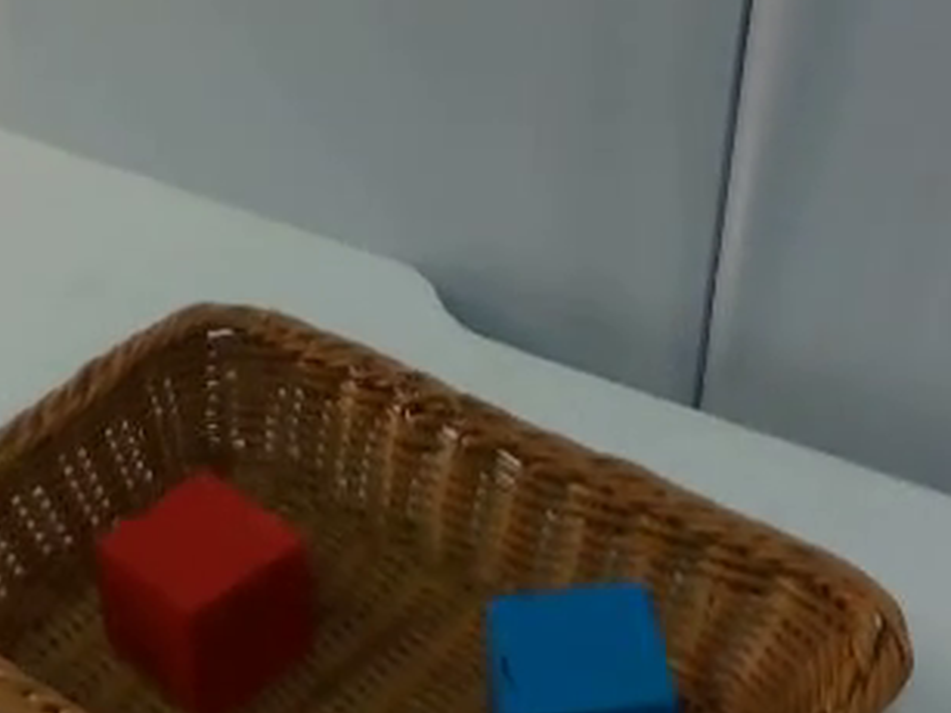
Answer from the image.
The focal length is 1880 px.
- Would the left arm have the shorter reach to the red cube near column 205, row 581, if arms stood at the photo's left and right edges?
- Yes
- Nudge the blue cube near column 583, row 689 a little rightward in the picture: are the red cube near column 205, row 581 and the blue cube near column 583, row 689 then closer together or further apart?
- Further apart
